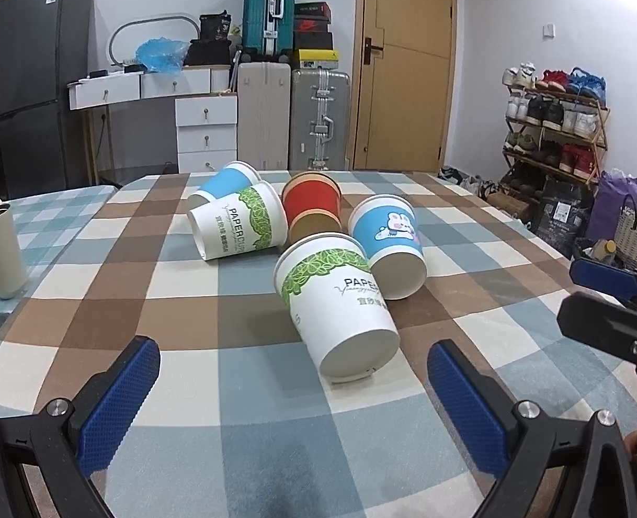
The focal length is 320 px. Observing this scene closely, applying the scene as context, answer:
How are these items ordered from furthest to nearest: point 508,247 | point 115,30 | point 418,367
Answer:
1. point 115,30
2. point 508,247
3. point 418,367

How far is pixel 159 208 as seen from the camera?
0.446 metres

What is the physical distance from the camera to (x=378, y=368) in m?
0.210

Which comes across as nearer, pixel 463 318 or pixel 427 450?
pixel 427 450

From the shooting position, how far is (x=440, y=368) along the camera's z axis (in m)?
0.099

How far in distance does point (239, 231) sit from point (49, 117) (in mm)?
2221

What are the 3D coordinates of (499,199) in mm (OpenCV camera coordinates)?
(1295, -417, 2008)

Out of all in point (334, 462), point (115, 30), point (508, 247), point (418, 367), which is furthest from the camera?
point (115, 30)

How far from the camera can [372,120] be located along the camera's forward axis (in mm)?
2638

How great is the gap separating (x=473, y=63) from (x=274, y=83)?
6.963ft

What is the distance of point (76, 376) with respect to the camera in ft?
0.560

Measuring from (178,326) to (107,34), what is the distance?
2695mm

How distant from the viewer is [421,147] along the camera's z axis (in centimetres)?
288.7

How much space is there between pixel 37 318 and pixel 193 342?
0.530 feet

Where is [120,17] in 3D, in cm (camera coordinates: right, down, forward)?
(-147.4, -185.5, 156.7)

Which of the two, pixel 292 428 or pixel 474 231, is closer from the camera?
pixel 292 428

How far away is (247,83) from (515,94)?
1.874 metres

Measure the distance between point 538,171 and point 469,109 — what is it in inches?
47.49

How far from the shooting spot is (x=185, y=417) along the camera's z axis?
16.7 cm

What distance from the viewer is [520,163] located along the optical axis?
6.535 ft

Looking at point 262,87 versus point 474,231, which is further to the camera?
point 262,87

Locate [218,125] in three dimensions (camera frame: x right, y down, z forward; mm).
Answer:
(-595, -808, 1764)

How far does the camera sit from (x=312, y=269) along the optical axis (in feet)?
0.710
